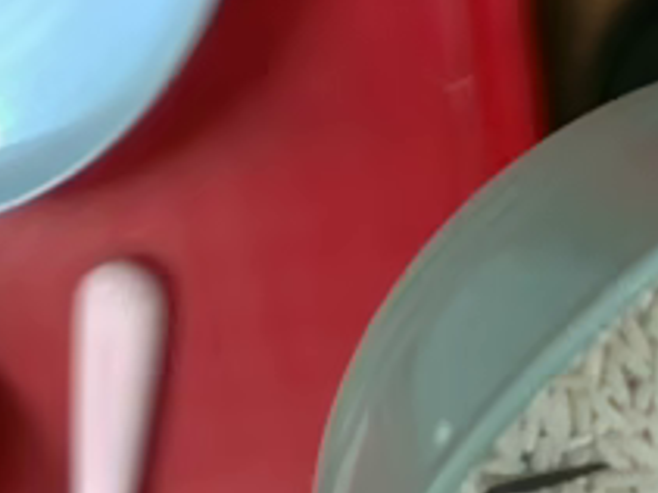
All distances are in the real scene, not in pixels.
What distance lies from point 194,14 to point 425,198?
0.070m

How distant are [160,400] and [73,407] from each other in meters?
0.026

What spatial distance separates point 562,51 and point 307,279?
0.083m

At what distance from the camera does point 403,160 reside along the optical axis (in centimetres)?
24.5

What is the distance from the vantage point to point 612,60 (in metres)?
0.228

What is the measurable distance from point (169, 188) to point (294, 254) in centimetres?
3.6

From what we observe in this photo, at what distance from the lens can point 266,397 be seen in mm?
265

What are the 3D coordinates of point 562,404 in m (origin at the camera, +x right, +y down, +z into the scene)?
(0.028, 0.019, 0.123)

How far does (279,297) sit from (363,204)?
0.108ft

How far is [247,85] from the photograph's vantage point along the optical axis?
249mm

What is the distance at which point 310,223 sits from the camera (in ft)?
0.830

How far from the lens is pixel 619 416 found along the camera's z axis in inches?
4.72

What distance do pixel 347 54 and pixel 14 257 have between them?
0.349 feet

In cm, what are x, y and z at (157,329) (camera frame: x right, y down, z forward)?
(-4.5, 2.1, 26.3)

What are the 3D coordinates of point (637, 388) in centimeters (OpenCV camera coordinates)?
(3.6, 1.7, 12.0)

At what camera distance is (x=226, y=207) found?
0.257 m

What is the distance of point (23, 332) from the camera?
0.906 feet

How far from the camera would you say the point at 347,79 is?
244mm
